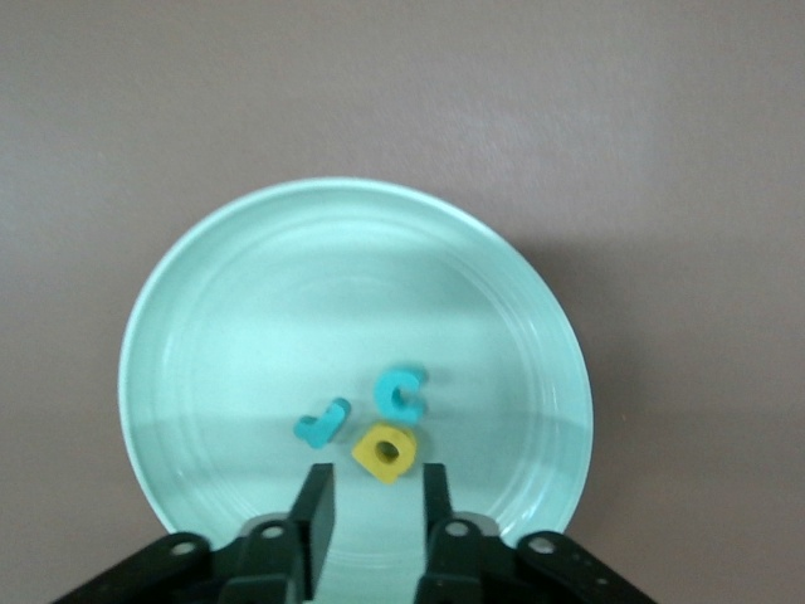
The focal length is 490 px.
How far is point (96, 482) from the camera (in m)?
0.246
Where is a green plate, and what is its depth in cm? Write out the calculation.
Location: (320, 283)
Edge pixels: (142, 485), (551, 293)
Size in pixels = √((551 − 142)² + (485 − 293)²) = 452 px
Physical size ≈ 18.8 cm
Distance from the camera = focal length × physical size ÷ size in pixels = 490 × 18.8 ÷ 452 = 20.4 cm
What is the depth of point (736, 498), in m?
0.211
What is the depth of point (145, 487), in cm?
20.8
